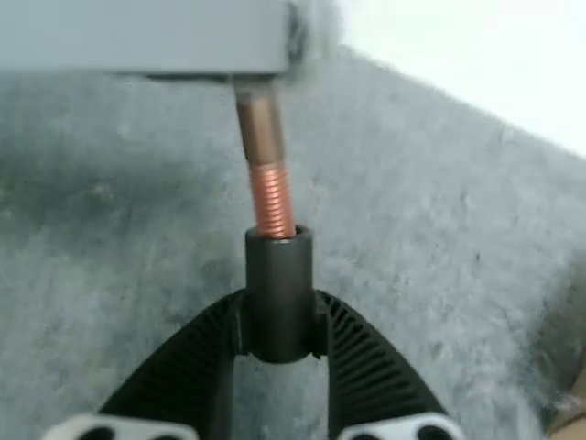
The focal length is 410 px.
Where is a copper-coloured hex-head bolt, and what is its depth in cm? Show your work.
Location: (259, 118)
Opposite edges: (254, 90), (279, 238)
Size in the image = √((279 − 254)² + (238 − 90)²) = 150 px
Physical size ≈ 3.8 cm
Depth = focal length × physical size ÷ size in the image = 410 × 3.8 ÷ 150 = 10.4 cm
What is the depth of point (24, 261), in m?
0.221
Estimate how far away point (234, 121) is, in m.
0.347
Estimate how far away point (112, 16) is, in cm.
9.0
